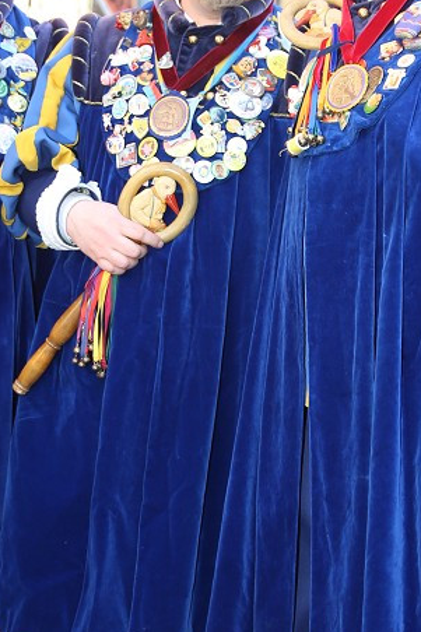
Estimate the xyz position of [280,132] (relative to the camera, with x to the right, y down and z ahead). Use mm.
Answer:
(144, -382, 2373)

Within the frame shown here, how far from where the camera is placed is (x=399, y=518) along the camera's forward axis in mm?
1772

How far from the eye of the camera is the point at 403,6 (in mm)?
1999

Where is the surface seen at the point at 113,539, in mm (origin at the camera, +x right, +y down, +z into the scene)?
(-189, 434, 2242)

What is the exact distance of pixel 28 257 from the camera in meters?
2.61

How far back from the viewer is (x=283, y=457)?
2007mm

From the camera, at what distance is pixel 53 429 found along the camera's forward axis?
2366 millimetres

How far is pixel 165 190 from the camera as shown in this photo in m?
2.30

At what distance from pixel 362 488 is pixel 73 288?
90 centimetres

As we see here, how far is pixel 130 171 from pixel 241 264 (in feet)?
1.03

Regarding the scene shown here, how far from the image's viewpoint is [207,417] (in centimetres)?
222

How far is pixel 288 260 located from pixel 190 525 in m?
0.53

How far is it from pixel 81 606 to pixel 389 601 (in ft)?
2.41

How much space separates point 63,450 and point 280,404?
544mm

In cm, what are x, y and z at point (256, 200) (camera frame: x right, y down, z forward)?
(9, -24, 235)

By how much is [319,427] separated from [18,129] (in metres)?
1.06

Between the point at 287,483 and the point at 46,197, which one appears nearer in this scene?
the point at 287,483

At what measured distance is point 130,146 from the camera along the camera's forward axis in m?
2.41

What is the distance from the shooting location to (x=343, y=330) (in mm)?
1926

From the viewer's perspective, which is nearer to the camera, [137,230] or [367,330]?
[367,330]
